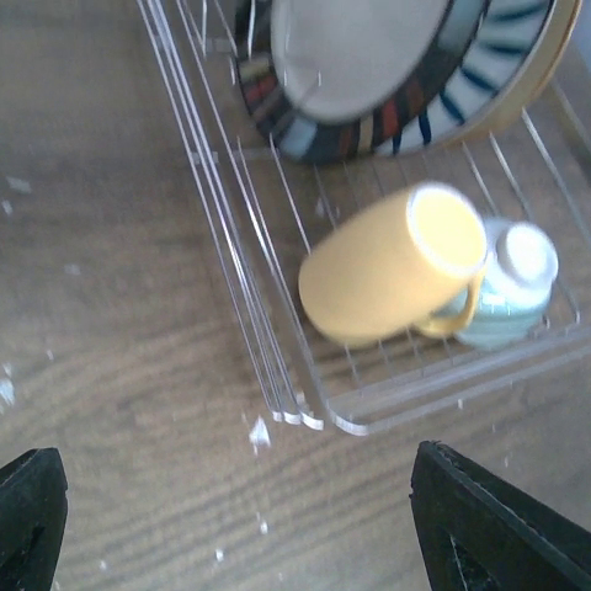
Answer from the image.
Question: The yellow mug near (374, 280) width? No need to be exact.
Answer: ~113 millimetres.

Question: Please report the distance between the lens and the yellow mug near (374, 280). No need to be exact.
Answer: ~277 millimetres.

